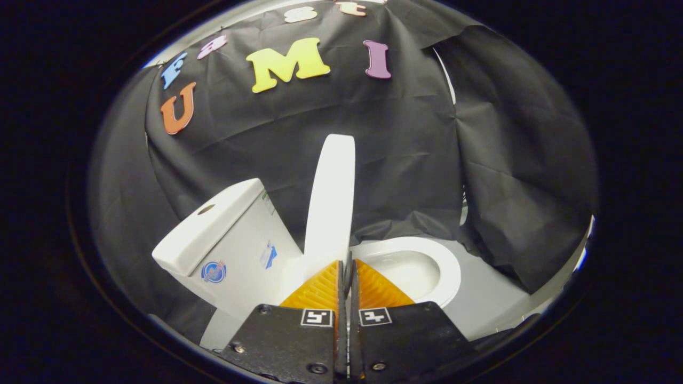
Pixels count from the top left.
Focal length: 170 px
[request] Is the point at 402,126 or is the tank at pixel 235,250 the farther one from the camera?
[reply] point at 402,126
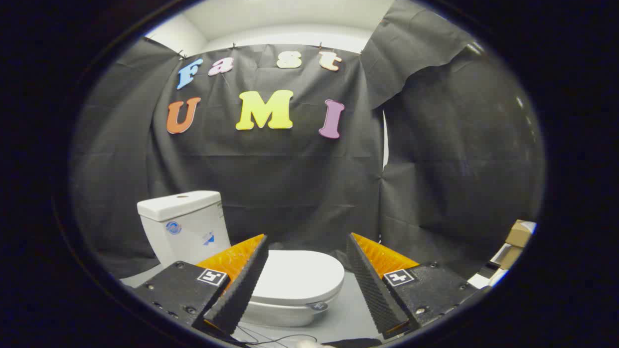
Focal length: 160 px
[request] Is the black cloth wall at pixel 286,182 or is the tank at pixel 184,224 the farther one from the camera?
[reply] black cloth wall
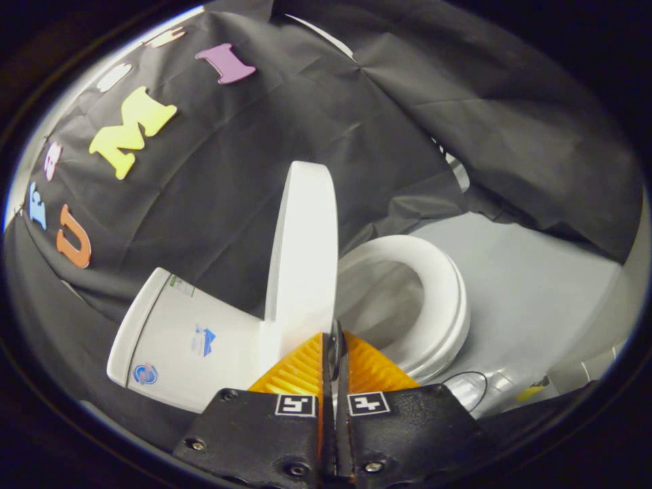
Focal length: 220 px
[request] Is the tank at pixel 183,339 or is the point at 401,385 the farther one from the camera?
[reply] tank at pixel 183,339
